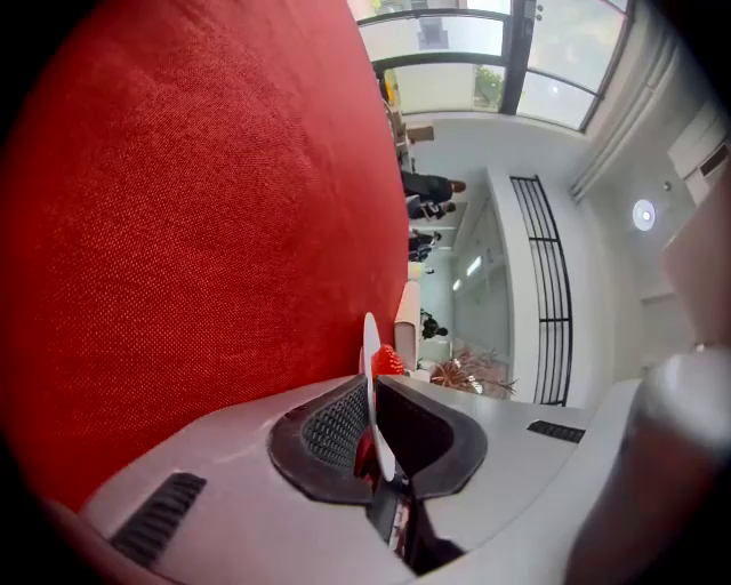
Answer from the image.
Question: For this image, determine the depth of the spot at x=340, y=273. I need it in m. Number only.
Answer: 0.138

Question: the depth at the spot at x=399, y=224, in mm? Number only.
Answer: 426

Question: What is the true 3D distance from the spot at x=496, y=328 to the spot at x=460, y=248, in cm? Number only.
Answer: 323.9

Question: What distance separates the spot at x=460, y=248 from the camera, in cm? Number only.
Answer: 549.4

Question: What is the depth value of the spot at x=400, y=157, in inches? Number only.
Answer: 89.4

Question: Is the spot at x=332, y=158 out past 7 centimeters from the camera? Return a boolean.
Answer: True

